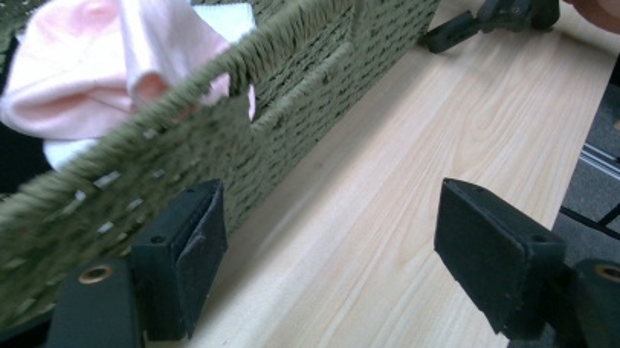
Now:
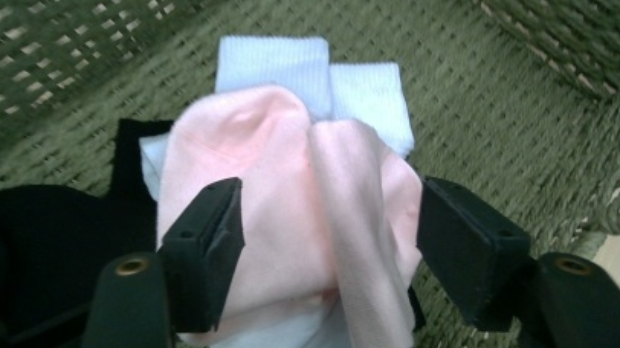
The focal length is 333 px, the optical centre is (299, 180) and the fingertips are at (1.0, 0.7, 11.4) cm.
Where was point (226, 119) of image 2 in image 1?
[81, 9]
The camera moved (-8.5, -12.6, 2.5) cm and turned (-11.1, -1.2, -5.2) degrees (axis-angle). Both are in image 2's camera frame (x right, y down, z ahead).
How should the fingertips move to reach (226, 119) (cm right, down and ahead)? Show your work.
In image 1: (81, 9)
Lens distortion: small
Corrected for the turn = (81, 9) rotated by (11.1, 1.2, 5.2) degrees = (83, -102)
Parallax in y = -102 - 119 = -221 px
Pixels from centre = -102 - 180 = -282 px
Depth = (focal length · move down - pixels from centre · move ahead) / parallax = (333 · (-12.6) - (-282) · 2.5) / (-221) = (-4195.8 - (-705)) / (-221) = -3490.8 / (-221) = 15.8 cm
Right of the camera = (x - centre x) · depth / focal length = (226 - 299) · 15.8 / 333 = -3.5 cm
Down from the camera = (y - centre y) · depth / focal length = (119 - 180) · 15.8 / 333 = -2.9 cm
From the fingertips = (right, down, depth) - fingertips = (-3.5, -2.9, 15.8) - (1.0, 0.7, 11.4) = (-4.5, -3.6, 4.4) cm
Is that point where the fingertips would close? no
